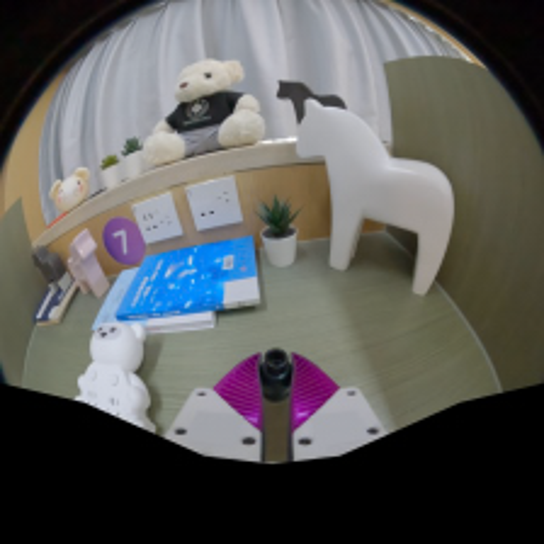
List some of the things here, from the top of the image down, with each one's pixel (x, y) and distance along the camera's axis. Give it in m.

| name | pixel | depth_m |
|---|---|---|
| black horse figurine | [290, 91] | 0.305 |
| small plush toy | [207, 117] | 0.311 |
| potted green plant | [134, 163] | 0.352 |
| potted green plant | [110, 168] | 0.370 |
| white horse figurine | [365, 180] | 0.227 |
| white wall socket | [212, 202] | 0.342 |
| white wall socket | [159, 219] | 0.346 |
| potted green plant | [278, 236] | 0.357 |
| purple round sign | [125, 241] | 0.363 |
| blue book | [217, 275] | 0.313 |
| white bear figurine | [110, 384] | 0.153 |

